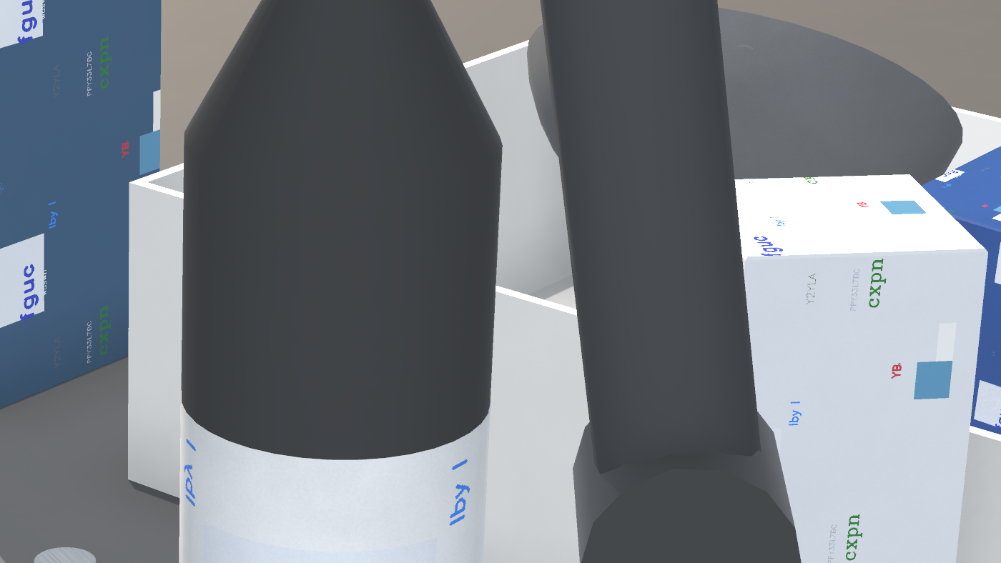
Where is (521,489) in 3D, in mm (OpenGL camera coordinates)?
(7, -72, -1123)

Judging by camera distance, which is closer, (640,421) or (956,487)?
(640,421)

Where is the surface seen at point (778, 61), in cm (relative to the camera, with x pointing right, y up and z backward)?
(10.1, 8.0, -117.0)

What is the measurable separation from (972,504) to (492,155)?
0.742 feet

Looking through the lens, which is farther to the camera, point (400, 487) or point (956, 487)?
point (956, 487)

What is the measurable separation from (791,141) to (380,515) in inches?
13.47

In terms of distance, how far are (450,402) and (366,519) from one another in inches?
1.55

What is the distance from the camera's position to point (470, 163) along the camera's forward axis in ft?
2.862

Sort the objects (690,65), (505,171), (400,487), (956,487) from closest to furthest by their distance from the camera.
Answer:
(690,65) → (400,487) → (956,487) → (505,171)

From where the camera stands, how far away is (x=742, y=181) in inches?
38.16

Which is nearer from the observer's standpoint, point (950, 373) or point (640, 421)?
point (640, 421)

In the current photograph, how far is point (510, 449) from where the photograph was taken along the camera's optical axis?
3.678 feet

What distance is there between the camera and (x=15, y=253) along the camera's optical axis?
1.279m

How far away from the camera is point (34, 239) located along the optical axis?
50.64 inches

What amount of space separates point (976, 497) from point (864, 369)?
106 mm

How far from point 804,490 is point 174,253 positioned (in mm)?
335

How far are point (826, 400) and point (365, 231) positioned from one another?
15.5 cm

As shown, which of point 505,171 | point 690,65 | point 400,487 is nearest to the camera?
point 690,65

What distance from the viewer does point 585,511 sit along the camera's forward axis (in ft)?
2.567

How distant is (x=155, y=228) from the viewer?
1.193 metres

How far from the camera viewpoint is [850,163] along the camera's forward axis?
1.191m

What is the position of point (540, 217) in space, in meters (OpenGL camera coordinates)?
(0.017, 0.028, -1.426)

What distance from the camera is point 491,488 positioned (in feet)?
3.711
